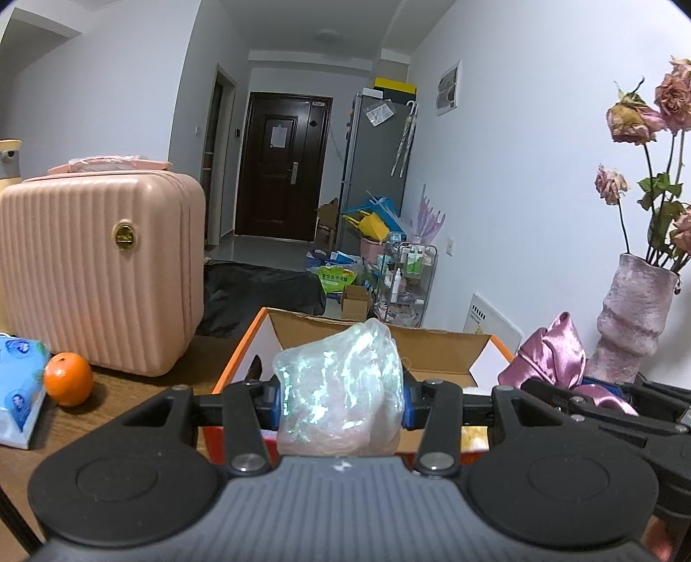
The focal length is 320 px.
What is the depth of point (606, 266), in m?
0.66
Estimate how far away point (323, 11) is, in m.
2.30
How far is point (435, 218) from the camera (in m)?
2.00
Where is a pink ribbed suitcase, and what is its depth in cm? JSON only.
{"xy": [99, 268], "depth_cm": 26.4}
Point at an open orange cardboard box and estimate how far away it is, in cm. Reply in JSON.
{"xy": [242, 350], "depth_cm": 30.9}
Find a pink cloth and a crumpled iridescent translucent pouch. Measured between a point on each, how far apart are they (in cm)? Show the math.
Pink cloth: at (552, 350), depth ~ 16.0 cm
Crumpled iridescent translucent pouch: at (341, 385), depth ~ 11.1 cm
Gap across the image ~ 12.4 cm
Depth gap = 16.0 - 11.1 = 4.9 cm
Total distance = sqrt(gap across the image**2 + depth gap**2) = sqrt(12.4**2 + 4.9**2) = 13.3 cm
